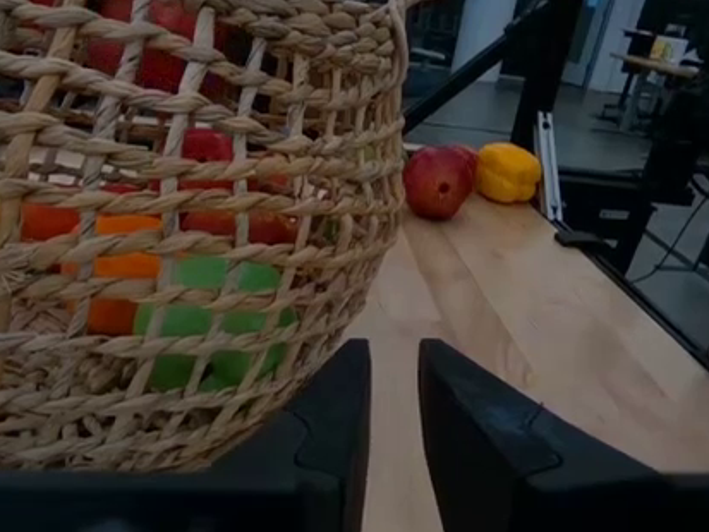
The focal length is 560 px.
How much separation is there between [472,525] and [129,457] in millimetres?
190

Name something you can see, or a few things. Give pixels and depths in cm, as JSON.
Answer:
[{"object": "basket wall", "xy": [109, 215], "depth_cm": 18.9}]

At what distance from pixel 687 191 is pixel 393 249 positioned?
1.881 feet

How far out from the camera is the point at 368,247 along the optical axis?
0.920 ft

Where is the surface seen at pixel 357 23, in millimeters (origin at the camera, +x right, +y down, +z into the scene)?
(1, -114, 261)

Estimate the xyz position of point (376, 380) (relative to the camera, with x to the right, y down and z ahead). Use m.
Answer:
(0.014, 0.071, 0.346)

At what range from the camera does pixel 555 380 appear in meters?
0.375

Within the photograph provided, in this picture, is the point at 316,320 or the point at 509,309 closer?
the point at 316,320

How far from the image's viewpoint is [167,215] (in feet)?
0.639

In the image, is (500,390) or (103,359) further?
(103,359)

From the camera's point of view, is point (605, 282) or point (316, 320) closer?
point (316, 320)

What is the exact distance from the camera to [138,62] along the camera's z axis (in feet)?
0.618

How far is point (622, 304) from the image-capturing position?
48.8 centimetres

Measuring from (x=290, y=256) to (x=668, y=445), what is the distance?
26.7 centimetres

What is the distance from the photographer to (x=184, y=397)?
0.223 m

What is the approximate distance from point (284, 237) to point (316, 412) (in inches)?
6.58

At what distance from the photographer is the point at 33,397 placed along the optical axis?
0.195 m

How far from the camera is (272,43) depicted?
223 mm
